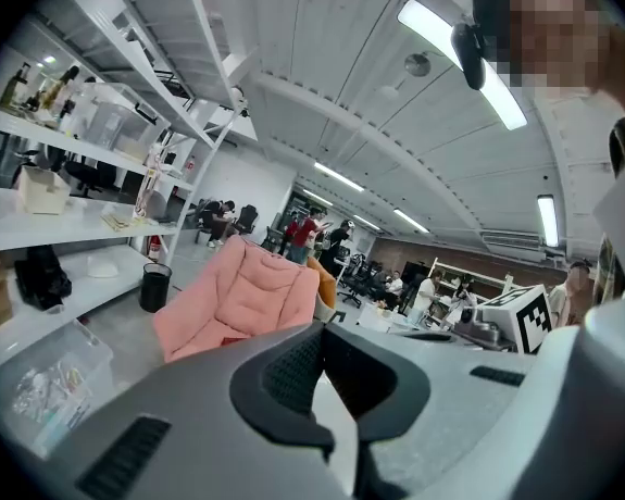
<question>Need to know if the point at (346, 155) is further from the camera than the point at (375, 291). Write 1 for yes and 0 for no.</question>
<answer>0</answer>
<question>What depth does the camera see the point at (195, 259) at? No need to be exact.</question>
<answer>The range from the camera to the point at (195, 259) is 2.4 meters.</answer>
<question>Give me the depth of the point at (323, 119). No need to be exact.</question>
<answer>The depth at the point at (323, 119) is 2.3 meters.</answer>
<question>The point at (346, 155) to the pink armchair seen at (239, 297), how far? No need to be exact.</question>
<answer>Measured point to point, the point at (346, 155) and the pink armchair seen at (239, 297) are 3.4 meters apart.</answer>
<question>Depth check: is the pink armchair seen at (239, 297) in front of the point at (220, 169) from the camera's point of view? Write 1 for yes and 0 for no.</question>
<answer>1</answer>
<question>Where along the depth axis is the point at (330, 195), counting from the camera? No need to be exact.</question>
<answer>From the lens, the point at (330, 195) is about 5.1 meters away.</answer>
